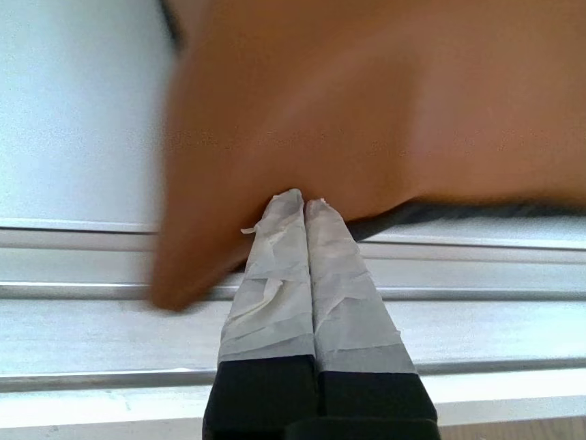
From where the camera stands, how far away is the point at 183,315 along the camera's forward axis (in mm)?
231

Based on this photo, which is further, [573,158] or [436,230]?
[436,230]

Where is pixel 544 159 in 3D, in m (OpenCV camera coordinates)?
(0.106, -0.026, 0.200)

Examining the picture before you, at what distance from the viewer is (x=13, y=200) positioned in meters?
0.218

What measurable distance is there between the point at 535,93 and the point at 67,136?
222mm

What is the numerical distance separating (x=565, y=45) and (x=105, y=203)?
21.8 centimetres

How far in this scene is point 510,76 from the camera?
0.176 meters

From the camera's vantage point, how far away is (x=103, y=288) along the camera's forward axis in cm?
22.4

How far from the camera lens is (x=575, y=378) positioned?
29.8cm

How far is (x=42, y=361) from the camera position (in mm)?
208

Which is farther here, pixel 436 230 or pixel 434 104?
pixel 436 230

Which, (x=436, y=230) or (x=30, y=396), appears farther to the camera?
(x=436, y=230)

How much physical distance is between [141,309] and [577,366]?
27.7 cm

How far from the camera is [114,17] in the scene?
24.9 cm

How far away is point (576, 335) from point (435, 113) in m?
0.222

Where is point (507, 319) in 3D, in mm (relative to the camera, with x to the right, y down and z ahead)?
(136, 64, 295)

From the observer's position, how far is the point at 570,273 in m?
0.321

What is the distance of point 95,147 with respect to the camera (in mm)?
237

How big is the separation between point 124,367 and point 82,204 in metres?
0.088

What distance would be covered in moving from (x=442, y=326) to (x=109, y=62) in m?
0.250

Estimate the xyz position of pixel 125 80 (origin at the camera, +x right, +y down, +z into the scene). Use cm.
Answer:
(-9.6, -8.0, 24.9)
